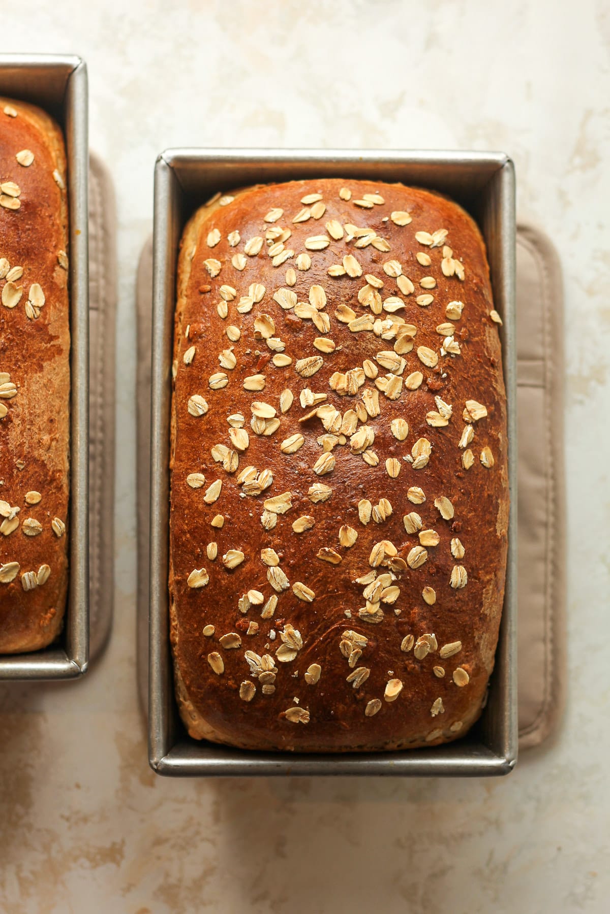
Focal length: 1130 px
### Does the metal loaf pan at pixel 500,245 fall at a range of less than 20 cm from the camera? Reply YES or NO.
NO

### What's the range from the camera to the baked bread loaf at pixel 334,467?
40.3 cm

### need distance the baked bread loaf at pixel 334,467 to the metal loaf pan at pixel 500,245
10.9 cm

